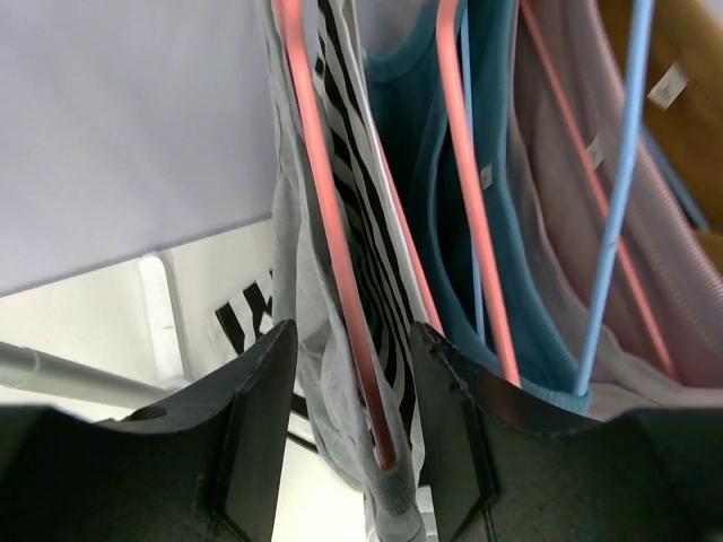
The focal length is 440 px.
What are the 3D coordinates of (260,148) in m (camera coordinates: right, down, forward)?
(-0.104, -0.129, 0.447)

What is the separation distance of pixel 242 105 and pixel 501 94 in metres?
0.250

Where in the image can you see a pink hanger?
[328,225]

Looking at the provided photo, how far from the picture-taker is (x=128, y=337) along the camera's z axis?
0.519 m

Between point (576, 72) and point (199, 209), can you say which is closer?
point (576, 72)

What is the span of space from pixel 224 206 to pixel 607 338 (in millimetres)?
430

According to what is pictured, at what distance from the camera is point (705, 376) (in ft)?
0.569

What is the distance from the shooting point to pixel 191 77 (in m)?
0.345

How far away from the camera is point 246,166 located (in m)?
0.464

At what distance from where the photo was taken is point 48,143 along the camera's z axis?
361 millimetres

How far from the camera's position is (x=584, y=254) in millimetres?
242

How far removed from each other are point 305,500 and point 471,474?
1.410 ft

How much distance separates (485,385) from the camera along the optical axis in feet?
0.294

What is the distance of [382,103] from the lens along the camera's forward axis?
0.351 m

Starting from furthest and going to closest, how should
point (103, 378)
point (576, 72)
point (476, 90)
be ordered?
point (103, 378) > point (476, 90) > point (576, 72)

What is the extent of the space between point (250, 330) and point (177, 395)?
0.440 meters

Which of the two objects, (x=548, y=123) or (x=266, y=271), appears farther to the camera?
(x=266, y=271)

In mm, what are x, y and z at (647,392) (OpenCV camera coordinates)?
(128, 53, 196)
